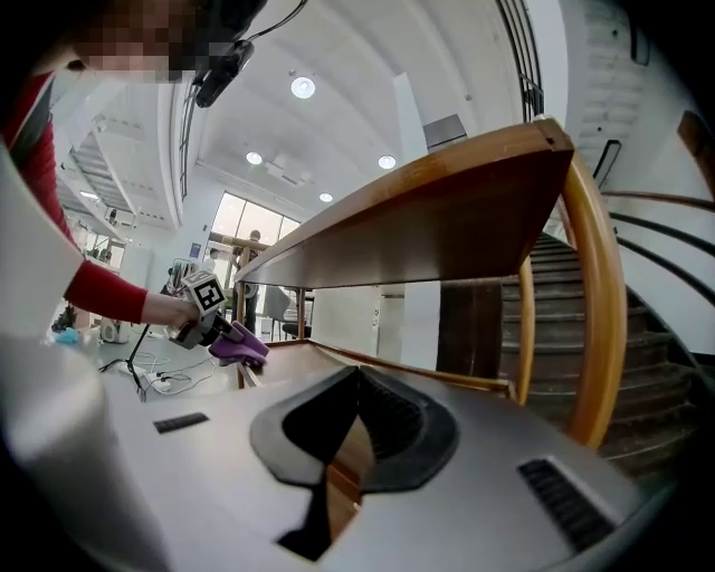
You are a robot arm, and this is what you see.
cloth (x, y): (239, 349)
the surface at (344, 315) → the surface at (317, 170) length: 16 feet.
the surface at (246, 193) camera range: 13 feet.
